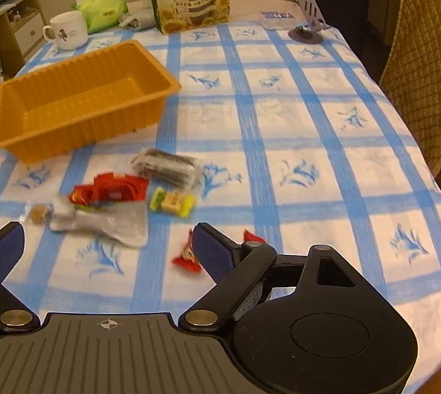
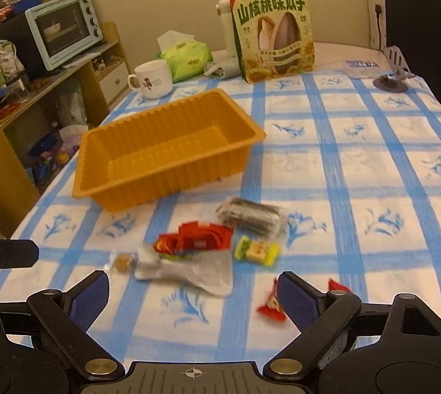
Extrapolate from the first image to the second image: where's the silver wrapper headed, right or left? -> Right.
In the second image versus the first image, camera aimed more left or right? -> Left.
